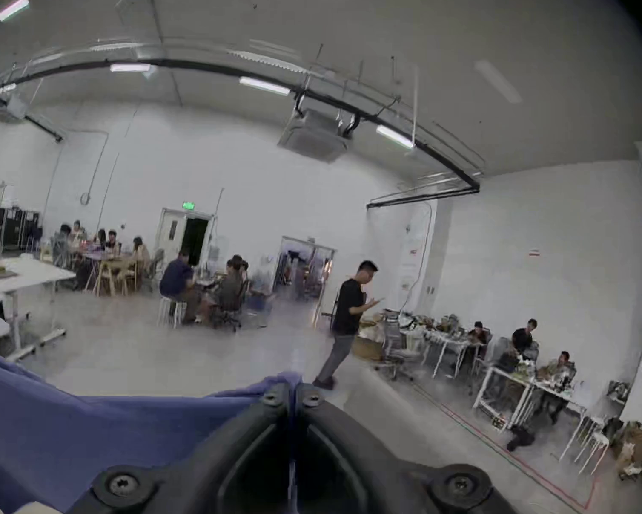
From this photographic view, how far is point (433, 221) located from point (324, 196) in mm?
3465

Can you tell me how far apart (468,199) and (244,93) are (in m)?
7.022

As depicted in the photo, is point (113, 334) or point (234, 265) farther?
point (234, 265)

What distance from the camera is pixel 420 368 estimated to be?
4268 millimetres

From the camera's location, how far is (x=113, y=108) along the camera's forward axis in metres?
4.711

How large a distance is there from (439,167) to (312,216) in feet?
13.249

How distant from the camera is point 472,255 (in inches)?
245.62

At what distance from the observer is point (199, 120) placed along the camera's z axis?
579.3 cm

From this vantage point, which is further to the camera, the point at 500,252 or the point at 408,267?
the point at 408,267

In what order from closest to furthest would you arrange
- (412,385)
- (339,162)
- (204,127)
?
(412,385)
(204,127)
(339,162)

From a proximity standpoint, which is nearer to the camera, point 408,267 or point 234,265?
point 234,265

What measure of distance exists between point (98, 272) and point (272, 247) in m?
4.469

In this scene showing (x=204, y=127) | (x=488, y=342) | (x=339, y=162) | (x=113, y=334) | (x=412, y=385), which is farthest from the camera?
(x=339, y=162)

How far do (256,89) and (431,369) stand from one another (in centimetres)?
734.6

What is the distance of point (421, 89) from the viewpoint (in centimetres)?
373.8

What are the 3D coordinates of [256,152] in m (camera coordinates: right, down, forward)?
(-1.780, -3.027, 6.413)

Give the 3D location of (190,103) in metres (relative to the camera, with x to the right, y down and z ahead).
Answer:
(-3.616, -4.615, 5.506)

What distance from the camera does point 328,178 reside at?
717.1 cm

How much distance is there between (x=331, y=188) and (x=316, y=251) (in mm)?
1976

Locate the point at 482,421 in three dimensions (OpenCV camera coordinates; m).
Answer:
(2.359, 2.178, 2.385)

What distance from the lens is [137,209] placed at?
17.400 ft

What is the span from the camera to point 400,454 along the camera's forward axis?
614 mm

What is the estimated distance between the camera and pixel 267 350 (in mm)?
3549
